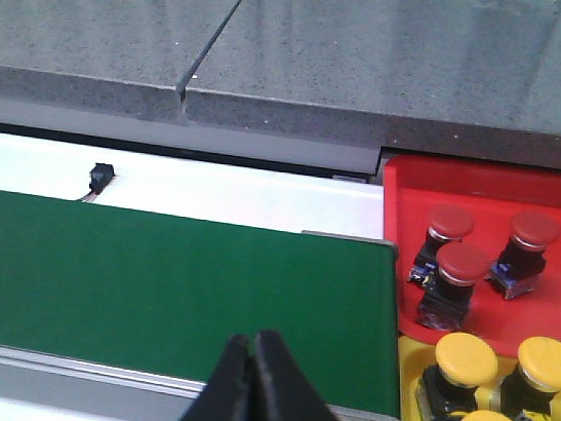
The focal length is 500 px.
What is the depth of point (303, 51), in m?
0.62
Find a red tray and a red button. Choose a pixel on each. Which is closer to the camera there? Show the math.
Red tray: at (418, 182), depth ≈ 56.7 cm
Red button: at (450, 221), depth ≈ 41.8 cm
Compare the depths: 41.8 < 56.7
Closer to the camera: red button
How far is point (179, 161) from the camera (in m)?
0.61
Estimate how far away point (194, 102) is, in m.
0.55
